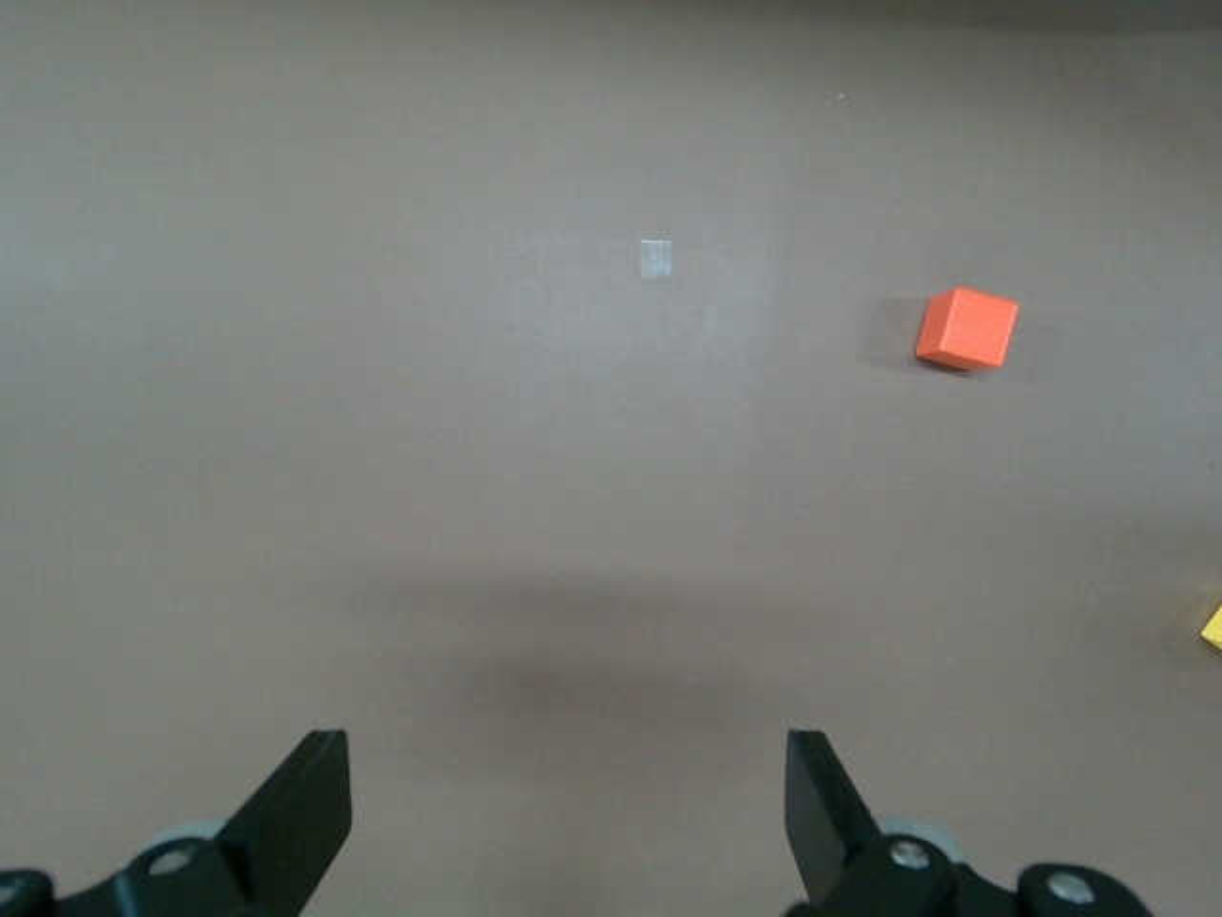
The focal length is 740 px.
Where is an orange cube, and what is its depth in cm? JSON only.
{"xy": [969, 323], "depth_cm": 54.9}
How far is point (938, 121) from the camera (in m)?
0.58
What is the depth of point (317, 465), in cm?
60.3
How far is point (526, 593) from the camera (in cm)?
61.1
